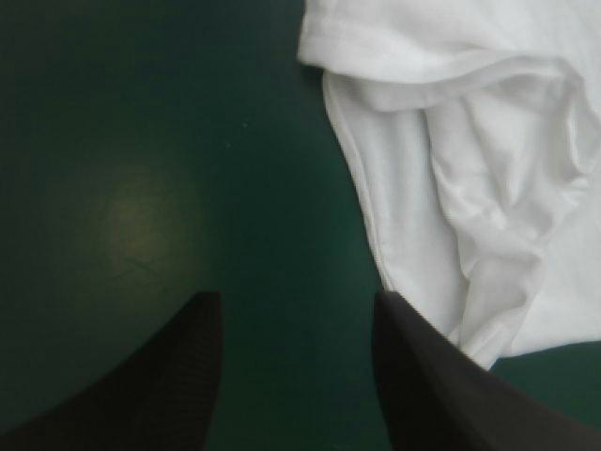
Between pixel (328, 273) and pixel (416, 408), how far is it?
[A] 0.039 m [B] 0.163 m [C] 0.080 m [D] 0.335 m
B
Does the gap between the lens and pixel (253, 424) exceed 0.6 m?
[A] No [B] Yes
A
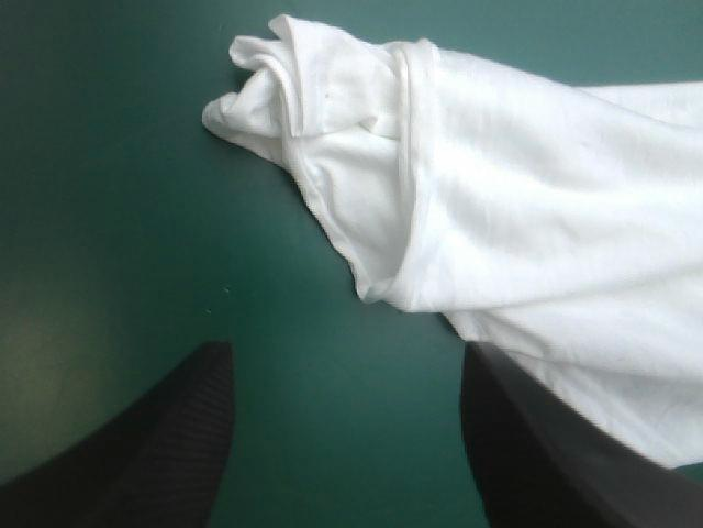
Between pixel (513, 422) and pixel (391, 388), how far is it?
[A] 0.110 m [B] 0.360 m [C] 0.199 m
C
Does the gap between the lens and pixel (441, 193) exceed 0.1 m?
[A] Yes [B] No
A
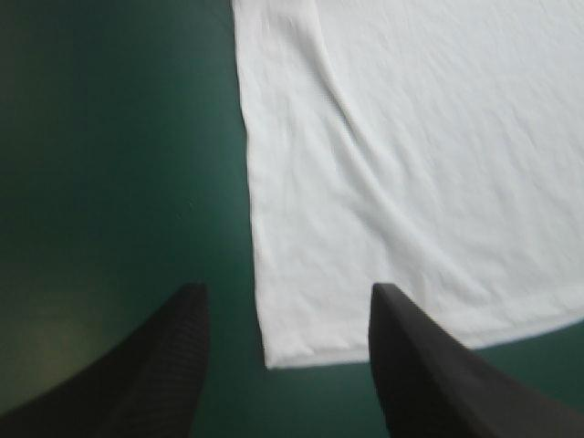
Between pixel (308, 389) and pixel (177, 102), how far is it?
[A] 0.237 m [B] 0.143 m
A
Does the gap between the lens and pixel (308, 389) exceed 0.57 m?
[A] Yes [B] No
B
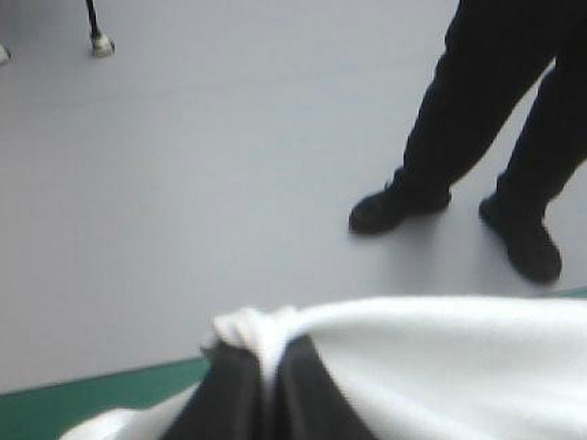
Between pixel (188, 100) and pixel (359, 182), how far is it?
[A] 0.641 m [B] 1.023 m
A
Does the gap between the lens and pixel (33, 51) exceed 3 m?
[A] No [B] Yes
A
